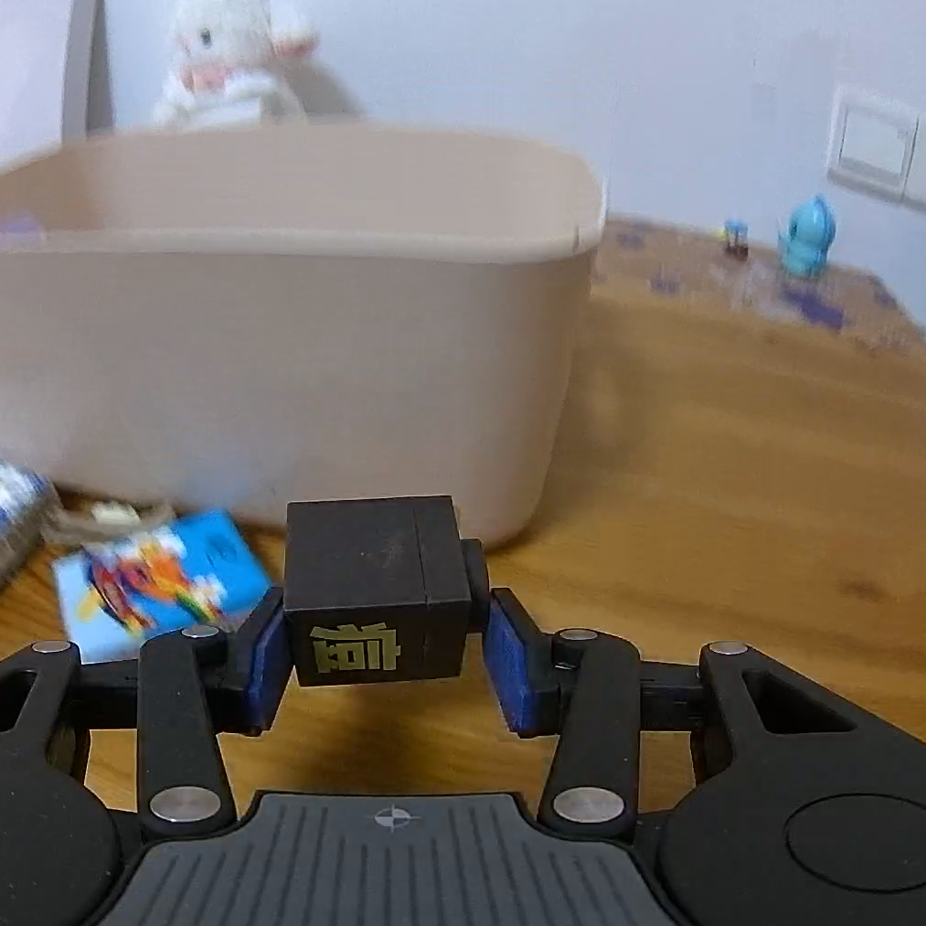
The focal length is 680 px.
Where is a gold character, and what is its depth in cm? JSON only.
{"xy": [358, 649], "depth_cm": 12.4}
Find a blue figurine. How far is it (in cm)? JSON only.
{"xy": [806, 250], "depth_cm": 50.7}
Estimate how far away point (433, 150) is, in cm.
33.1
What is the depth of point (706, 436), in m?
0.312
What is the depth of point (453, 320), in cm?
17.7
